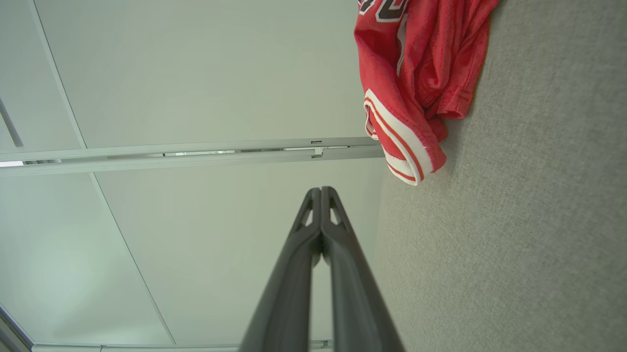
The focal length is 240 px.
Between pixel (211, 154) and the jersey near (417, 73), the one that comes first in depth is the jersey near (417, 73).
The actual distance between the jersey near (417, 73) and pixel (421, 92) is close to 15mm.
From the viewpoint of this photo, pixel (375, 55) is 179mm away.
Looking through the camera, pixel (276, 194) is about 665mm away.
